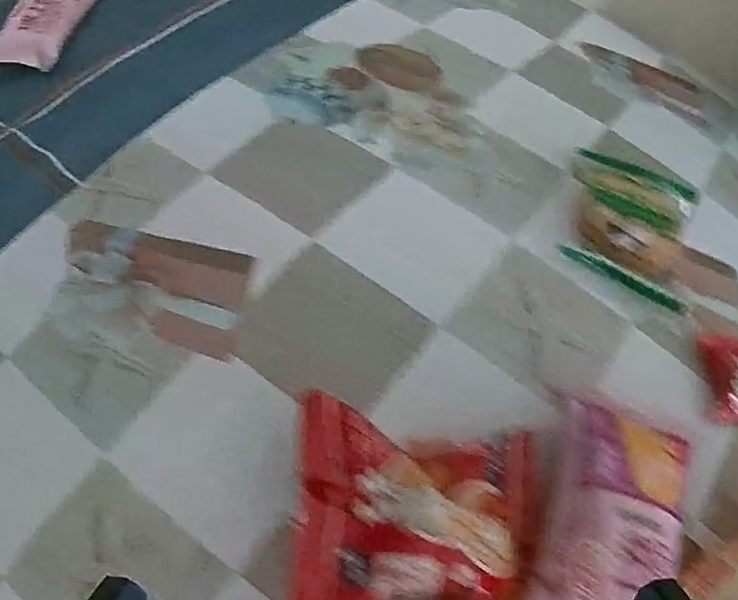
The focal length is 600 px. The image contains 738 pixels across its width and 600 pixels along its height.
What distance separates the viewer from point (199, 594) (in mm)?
176

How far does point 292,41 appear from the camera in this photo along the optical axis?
341 mm

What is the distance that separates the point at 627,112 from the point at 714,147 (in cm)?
6.4

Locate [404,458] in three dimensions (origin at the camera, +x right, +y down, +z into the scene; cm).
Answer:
(1.0, 4.6, 17.0)

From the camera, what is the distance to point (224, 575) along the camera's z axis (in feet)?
0.593

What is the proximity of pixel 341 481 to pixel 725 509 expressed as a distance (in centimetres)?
16.6

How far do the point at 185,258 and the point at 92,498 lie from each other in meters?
0.107

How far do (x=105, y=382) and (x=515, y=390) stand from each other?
0.161m

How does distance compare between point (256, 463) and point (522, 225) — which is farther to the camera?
point (522, 225)

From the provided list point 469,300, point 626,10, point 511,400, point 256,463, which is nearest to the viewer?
point 256,463

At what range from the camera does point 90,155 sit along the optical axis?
0.280 metres

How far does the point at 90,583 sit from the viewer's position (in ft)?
0.568

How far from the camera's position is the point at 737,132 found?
1.164 feet

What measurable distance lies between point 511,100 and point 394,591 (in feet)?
0.904

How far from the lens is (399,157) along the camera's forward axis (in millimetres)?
291

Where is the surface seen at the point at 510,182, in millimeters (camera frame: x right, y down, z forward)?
(70, -60, 290)

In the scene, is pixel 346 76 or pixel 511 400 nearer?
pixel 511 400

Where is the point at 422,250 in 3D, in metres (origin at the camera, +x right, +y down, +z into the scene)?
(0.023, -0.022, 0.260)

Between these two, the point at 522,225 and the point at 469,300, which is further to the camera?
the point at 522,225

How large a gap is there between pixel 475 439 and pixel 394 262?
0.084m

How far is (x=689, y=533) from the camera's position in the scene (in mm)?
201

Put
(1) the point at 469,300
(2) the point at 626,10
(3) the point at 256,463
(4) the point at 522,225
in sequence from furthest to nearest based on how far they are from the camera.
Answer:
(2) the point at 626,10, (4) the point at 522,225, (1) the point at 469,300, (3) the point at 256,463

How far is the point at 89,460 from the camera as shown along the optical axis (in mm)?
198
